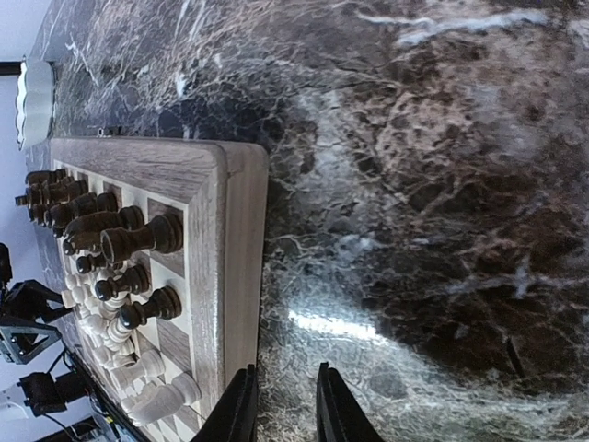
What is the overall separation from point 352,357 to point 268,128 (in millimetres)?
96

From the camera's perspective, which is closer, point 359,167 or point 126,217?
point 359,167

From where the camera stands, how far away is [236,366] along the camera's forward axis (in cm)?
13.2

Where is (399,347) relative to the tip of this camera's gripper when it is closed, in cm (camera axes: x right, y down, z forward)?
(4.0, -0.7, 0.8)

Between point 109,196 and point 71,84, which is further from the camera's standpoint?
point 71,84

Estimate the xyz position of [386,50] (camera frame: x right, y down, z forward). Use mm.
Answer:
(32, -54, 86)

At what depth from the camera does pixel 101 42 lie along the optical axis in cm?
20.9

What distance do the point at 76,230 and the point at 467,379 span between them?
0.562 ft

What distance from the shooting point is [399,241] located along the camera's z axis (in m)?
0.10

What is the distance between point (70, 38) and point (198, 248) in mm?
352

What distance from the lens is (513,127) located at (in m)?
0.07

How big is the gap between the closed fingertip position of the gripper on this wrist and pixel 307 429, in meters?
0.07

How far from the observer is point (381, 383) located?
4.25 inches

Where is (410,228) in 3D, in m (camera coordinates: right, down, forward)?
(0.039, 0.002, 0.093)

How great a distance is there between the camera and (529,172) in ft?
0.22

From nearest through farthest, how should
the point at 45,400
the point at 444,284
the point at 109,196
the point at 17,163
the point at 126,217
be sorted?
the point at 444,284 < the point at 126,217 < the point at 109,196 < the point at 45,400 < the point at 17,163

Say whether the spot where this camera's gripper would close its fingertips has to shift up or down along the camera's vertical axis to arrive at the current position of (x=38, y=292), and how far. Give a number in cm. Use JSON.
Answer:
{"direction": "down", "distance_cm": 4.1}

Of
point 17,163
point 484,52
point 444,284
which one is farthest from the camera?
point 17,163

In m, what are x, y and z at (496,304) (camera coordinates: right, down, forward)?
(0.064, 0.025, 0.079)

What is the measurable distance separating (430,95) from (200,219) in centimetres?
8.8

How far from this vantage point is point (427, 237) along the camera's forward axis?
9.0cm

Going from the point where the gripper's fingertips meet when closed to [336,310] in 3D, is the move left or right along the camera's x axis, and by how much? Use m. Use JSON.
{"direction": "right", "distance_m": 0.019}

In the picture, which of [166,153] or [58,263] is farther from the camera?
[58,263]

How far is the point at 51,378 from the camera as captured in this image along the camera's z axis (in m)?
0.47

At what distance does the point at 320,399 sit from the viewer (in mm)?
73

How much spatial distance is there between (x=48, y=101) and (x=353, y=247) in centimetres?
44.0

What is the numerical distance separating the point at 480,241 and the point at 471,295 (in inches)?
0.67
